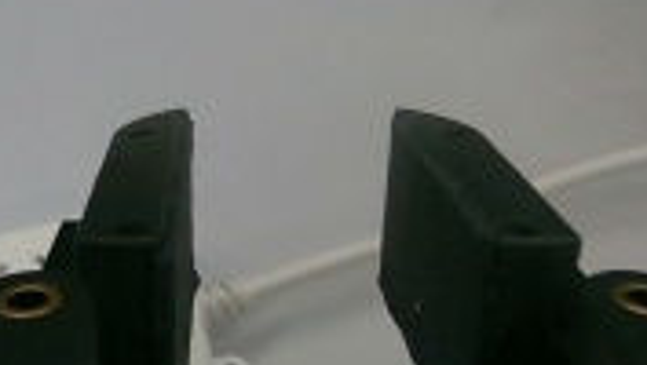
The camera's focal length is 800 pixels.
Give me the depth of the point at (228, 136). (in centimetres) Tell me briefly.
Relative to the camera, the point at (228, 136) sits at a depth of 30.1 cm.
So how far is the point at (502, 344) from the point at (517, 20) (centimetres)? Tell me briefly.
The real-world distance between the point at (502, 344) and the point at (517, 20) is approximately 28.8 cm.
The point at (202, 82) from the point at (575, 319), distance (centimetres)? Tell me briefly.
Taking depth into account, the point at (202, 82) and the point at (575, 319) are 24.9 cm apart.
